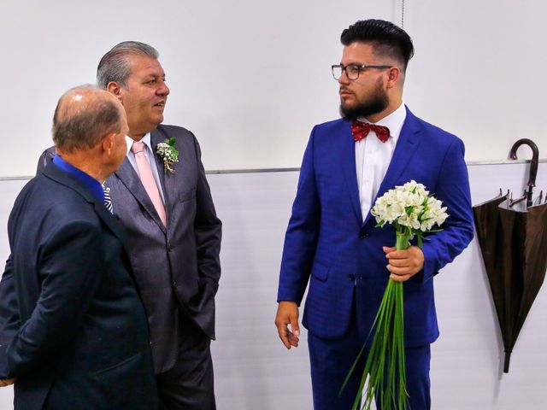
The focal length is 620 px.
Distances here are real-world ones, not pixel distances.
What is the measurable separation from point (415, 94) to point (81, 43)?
153cm

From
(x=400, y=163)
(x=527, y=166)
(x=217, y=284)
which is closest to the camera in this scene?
(x=400, y=163)

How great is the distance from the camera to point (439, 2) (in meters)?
2.81

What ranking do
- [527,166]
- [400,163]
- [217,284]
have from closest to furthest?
[400,163]
[217,284]
[527,166]

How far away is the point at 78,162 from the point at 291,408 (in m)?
1.89

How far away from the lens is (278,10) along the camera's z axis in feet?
9.13

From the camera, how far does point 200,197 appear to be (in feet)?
7.93

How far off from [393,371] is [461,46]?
1.58 m

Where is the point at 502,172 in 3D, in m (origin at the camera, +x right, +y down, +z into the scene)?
(1.07, -0.15, 2.91)

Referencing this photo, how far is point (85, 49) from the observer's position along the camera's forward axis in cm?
278

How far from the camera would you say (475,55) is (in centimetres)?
286

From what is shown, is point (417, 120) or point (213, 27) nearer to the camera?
point (417, 120)

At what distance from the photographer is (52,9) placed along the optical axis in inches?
108

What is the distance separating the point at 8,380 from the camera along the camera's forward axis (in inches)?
68.3

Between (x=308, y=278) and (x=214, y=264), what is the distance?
39 centimetres

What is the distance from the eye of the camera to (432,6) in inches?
111

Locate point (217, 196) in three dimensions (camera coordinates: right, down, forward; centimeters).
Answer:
(-26, -4, 289)

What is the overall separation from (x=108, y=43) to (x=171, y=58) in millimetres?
282

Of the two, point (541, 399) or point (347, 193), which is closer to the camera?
point (347, 193)

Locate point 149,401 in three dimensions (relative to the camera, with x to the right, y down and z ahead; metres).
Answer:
(-0.37, 0.58, 1.85)

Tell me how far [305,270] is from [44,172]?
39.5 inches

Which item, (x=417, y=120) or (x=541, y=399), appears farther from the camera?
(x=541, y=399)

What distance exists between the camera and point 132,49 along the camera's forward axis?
7.41 ft
